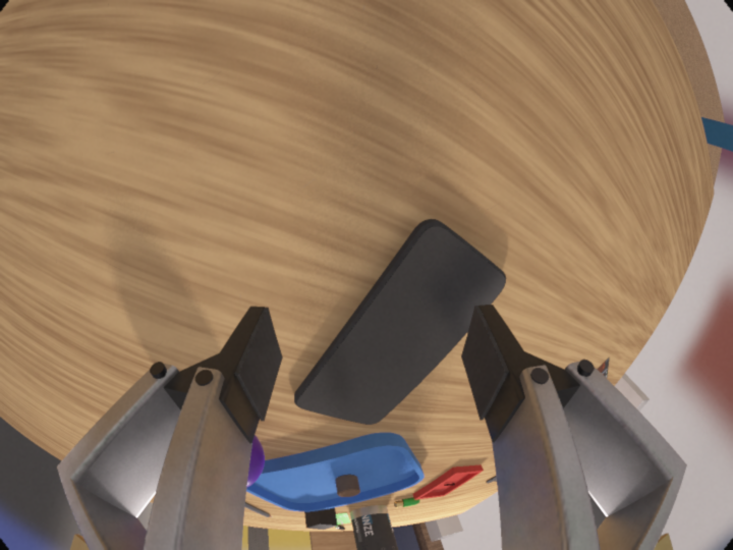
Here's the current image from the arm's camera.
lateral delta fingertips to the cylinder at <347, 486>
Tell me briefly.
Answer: Maybe 2 centimeters left.
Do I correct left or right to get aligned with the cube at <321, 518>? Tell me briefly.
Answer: Easy: left.
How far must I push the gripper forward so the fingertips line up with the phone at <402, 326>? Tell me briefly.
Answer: About 6 centimeters.
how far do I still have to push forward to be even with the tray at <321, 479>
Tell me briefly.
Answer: The tray at <321, 479>: 3 centimeters.
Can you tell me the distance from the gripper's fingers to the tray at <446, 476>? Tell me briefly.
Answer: approx 36 centimeters
